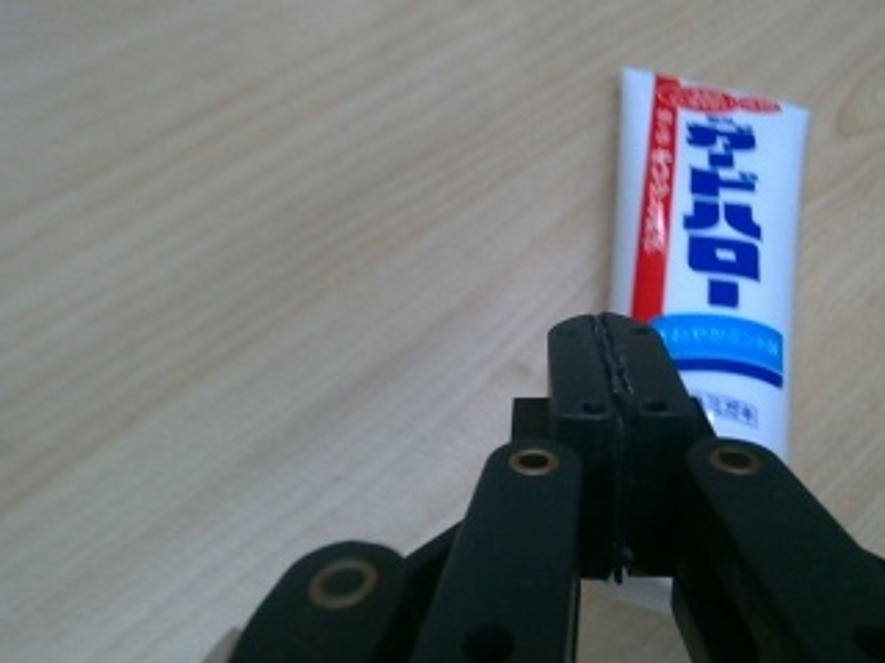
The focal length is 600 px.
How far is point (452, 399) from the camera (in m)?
0.153
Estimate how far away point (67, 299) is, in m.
0.159
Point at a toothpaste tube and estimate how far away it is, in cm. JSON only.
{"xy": [712, 145], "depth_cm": 16.5}
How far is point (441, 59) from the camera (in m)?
0.198
